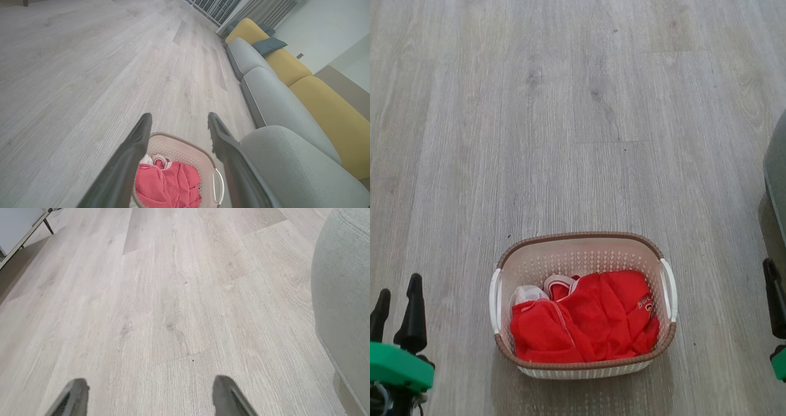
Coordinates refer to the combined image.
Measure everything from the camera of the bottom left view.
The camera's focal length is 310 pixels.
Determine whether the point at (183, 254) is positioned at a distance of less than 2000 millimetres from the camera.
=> yep
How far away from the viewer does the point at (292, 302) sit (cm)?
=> Maybe 89.9 centimetres.
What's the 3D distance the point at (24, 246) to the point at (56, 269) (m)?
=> Around 1.196 metres, point to point.
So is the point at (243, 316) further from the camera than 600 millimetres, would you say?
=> yep
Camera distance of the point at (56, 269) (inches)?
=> Its depth is about 76.2 inches.
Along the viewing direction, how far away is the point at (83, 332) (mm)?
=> It's 1176 millimetres away.
